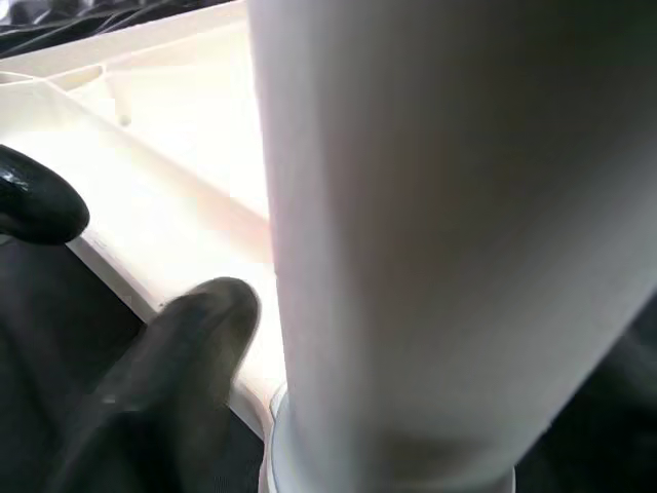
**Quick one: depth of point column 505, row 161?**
Approximately 0.051 m.

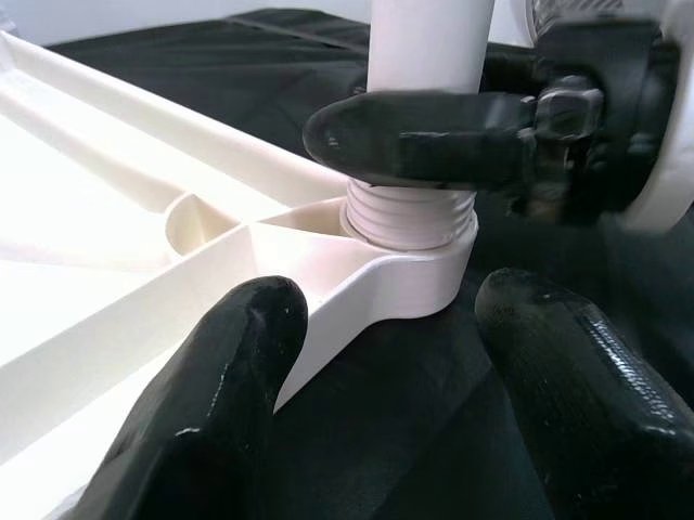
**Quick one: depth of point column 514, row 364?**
Approximately 0.080 m.

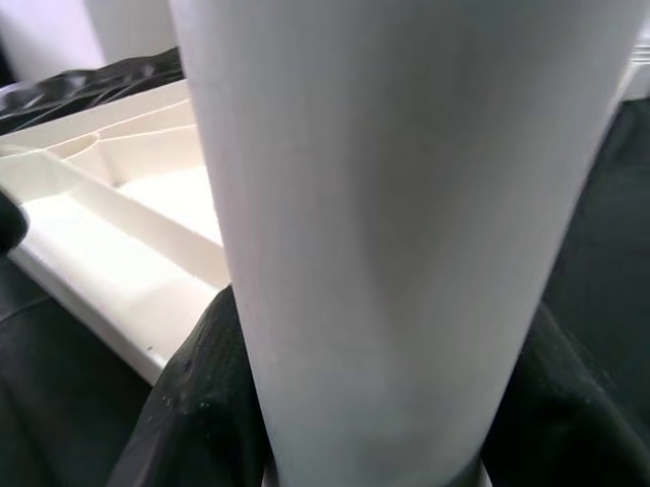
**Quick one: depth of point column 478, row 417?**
Approximately 0.057 m.

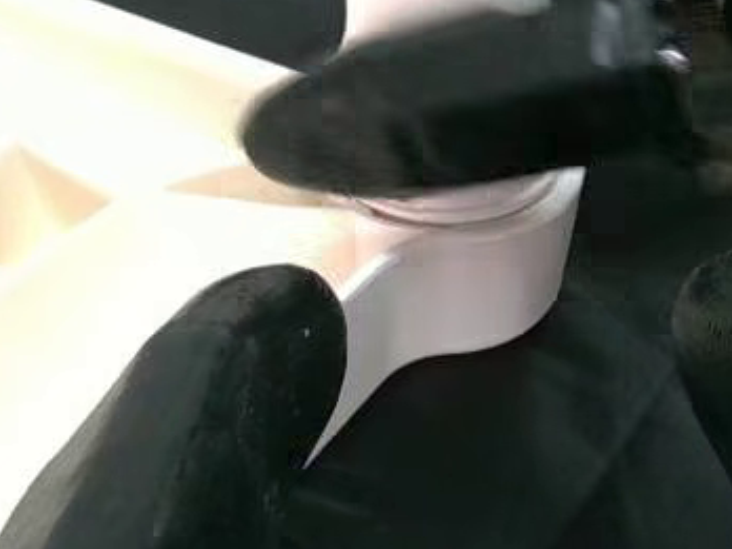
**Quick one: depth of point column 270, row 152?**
Approximately 0.141 m.

